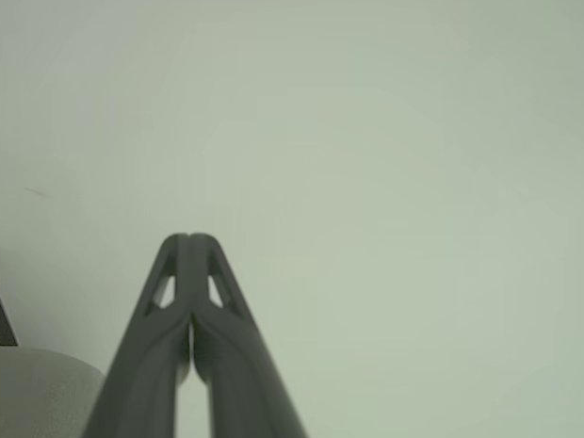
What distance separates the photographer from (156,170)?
1.562 feet

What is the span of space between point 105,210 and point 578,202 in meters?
0.50

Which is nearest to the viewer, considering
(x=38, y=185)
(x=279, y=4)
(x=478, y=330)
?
(x=279, y=4)

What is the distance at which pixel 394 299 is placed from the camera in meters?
0.56

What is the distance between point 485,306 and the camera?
1.855 feet

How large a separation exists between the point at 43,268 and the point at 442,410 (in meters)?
0.56

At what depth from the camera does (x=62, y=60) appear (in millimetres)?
421

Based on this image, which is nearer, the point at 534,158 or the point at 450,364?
the point at 534,158

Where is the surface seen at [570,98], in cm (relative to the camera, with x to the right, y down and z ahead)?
(25.1, -11.1, 46.6)

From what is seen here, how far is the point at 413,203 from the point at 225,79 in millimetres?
232

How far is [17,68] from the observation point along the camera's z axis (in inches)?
16.61

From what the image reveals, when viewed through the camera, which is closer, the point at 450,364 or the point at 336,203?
the point at 336,203

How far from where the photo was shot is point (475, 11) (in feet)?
1.40

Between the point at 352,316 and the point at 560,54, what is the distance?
1.087ft

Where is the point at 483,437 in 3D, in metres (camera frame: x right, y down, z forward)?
(0.269, 0.312, 0.709)

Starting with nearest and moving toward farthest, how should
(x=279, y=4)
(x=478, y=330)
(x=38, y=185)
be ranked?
(x=279, y=4)
(x=38, y=185)
(x=478, y=330)

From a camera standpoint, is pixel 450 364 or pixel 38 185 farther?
pixel 450 364

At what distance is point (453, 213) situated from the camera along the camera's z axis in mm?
512

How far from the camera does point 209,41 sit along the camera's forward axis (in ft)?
1.39

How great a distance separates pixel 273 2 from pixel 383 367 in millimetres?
446

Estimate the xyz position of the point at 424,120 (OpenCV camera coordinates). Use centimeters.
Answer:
(12.3, -9.5, 46.7)

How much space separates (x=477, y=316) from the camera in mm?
571

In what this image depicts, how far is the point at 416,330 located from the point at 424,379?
0.08m
